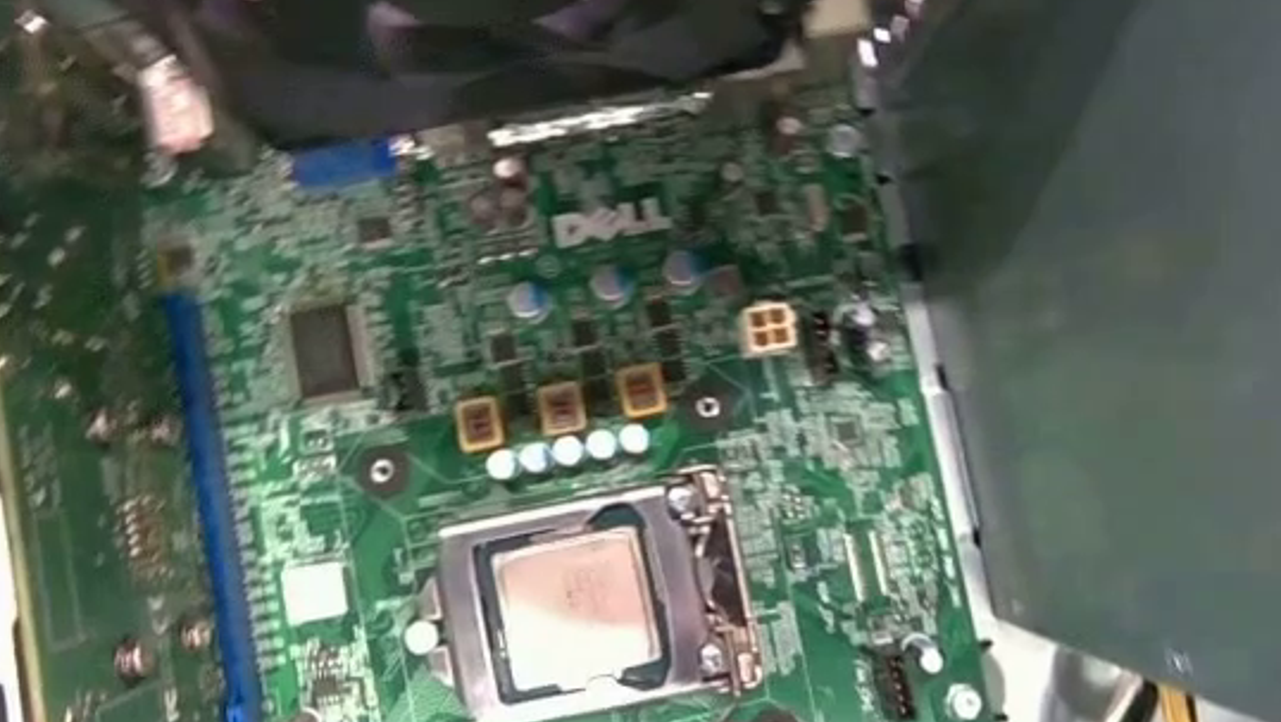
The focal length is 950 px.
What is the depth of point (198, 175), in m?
0.22
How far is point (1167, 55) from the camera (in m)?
0.12
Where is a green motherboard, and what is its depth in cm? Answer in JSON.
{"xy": [565, 494], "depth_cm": 21.3}
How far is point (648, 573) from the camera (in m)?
0.21
